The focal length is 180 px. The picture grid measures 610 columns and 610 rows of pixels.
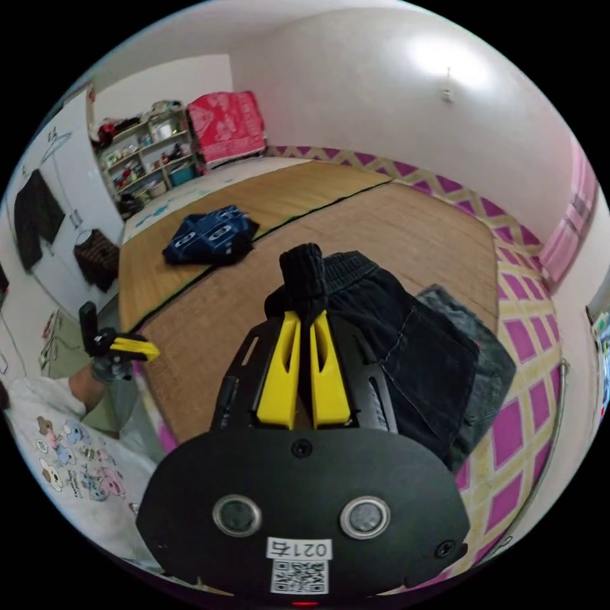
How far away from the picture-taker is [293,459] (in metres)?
0.042
